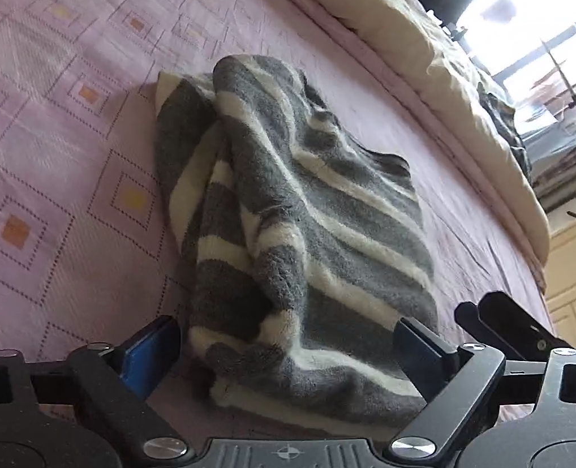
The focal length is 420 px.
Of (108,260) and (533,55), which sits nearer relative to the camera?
(108,260)

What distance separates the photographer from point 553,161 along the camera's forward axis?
2.04 metres

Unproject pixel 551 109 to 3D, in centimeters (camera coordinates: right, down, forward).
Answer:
(157.8, -73.9, 208.5)

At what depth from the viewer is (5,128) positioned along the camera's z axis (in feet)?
0.44

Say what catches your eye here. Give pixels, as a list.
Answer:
- bright window (575, 37)

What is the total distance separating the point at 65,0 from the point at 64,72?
0.06 meters

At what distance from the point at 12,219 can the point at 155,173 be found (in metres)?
0.07

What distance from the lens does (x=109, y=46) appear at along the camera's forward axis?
0.655 feet

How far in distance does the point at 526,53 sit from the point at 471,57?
1.618 ft

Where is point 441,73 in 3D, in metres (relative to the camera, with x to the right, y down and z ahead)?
(0.273, -0.283, 0.674)

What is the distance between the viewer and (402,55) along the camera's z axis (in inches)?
24.63

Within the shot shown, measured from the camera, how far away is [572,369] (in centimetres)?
7.9

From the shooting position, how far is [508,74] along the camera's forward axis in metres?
2.35

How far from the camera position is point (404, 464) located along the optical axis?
0.06 meters

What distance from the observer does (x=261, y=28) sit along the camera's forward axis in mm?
384

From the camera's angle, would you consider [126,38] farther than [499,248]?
No

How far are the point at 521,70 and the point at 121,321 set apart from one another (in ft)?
9.45

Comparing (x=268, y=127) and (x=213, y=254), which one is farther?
(x=268, y=127)
